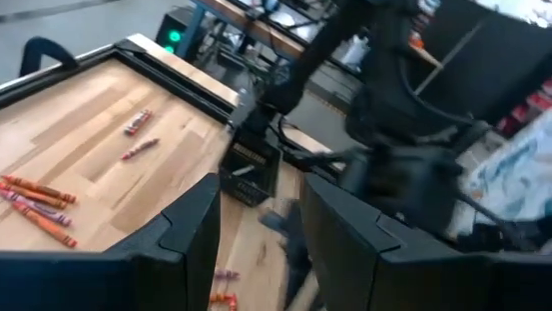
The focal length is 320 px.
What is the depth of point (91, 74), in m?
0.660
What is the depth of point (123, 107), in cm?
62.8
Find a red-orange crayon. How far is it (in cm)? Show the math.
Position in the image: (49, 227)
Edge pixels: (13, 202), (75, 245)
Span in the image = sqrt((75 - 13)^2 + (245 - 202)^2) = 75 px
Physical span: about 9.2 cm
Distance = focal length * physical span / span in the image = 320 * 9.2 / 75 = 39.3 cm
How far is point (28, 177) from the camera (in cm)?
42.4
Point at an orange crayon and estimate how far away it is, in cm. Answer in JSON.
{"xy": [51, 201], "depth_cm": 41.1}
